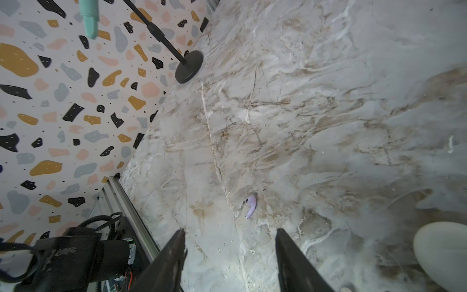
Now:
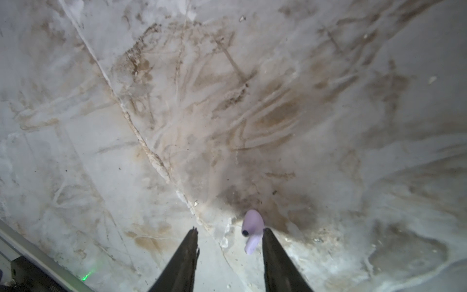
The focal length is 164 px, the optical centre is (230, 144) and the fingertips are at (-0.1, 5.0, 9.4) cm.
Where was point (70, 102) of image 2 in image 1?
[192, 143]
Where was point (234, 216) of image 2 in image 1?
[244, 200]
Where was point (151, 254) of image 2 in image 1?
[198, 219]
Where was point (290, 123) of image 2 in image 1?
[274, 161]
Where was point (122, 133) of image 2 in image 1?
[208, 158]
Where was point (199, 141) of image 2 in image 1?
[239, 164]
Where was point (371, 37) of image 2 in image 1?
[304, 136]
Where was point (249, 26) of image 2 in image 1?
[266, 127]
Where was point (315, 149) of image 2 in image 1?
[282, 172]
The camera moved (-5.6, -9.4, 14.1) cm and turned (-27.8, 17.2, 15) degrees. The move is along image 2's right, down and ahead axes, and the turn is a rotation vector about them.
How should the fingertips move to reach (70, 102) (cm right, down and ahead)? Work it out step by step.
Same point in image 1: (192, 143)
Lens distortion: small
Corrected for the turn = (192, 143) rotated by (27.8, -17.2, -15) degrees = (114, 72)
Disparity in x = 114 - 70 = 44 px
Pixels from centre = 114 - 230 = -116 px
Depth = (focal length · move right - pixels from centre · move ahead) / disparity = (164 · (-5.6) - (-116) · 14.1) / 44 = (-918.4 - (-1635.6)) / 44 = 717.2 / 44 = 16.3 cm
Right of the camera ≈ -15.9 cm
Down from the camera ≈ -3.9 cm
Offset = (right, down, depth) - fingertips = (-15.9, -3.9, 16.3) - (-0.1, 5.0, 9.4) = (-15.8, -8.9, 6.9) cm
Would the fingertips close on that exact spot? no
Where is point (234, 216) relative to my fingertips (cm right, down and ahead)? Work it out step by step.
Same point in image 1: (244, 200)
Lens distortion: small
Corrected for the turn = (244, 200) rotated by (27.8, -17.2, -15) degrees = (198, 120)
Disparity in y = 120 - 216 = -96 px
Pixels from centre = 120 - 144 = -24 px
Depth = (focal length · move down - pixels from centre · move ahead) / disparity = (164 · (-9.4) - (-24) · 14.1) / (-96) = (-1541.6 - (-338.4)) / (-96) = -1203.2 / (-96) = 12.5 cm
Right of the camera ≈ 0.3 cm
Down from the camera ≈ 5.1 cm
Offset = (right, down, depth) - fingertips = (0.3, 5.1, 12.5) - (-0.1, 5.0, 9.4) = (0.4, 0.1, 3.1) cm
Would the fingertips close on that exact spot? no
